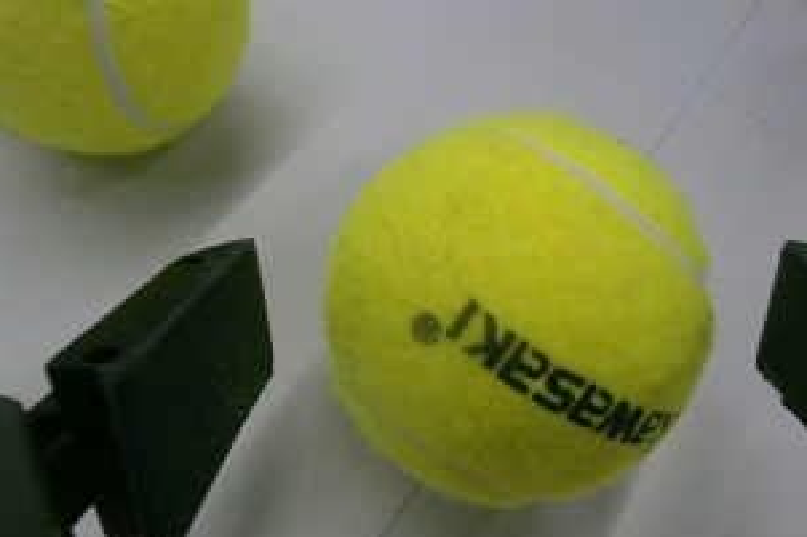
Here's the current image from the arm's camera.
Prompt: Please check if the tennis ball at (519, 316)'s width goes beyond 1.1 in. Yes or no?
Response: yes

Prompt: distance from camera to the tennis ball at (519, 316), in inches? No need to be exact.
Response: Looks like 3 in.

